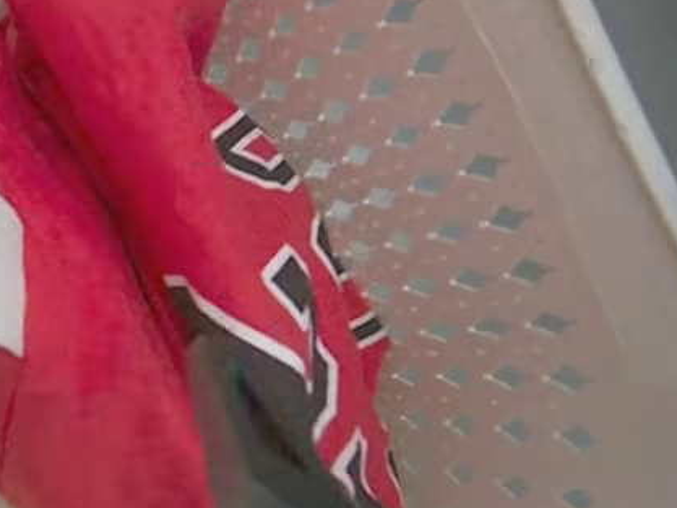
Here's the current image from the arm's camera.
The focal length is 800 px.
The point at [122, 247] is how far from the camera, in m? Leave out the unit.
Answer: 0.134
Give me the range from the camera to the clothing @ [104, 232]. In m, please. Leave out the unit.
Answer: 0.132
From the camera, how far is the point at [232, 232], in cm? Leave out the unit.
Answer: 13.8
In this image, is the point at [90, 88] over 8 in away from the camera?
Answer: no
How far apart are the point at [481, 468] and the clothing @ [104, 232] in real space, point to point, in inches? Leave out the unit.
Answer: 4.2
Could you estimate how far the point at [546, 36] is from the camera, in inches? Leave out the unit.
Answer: 6.3
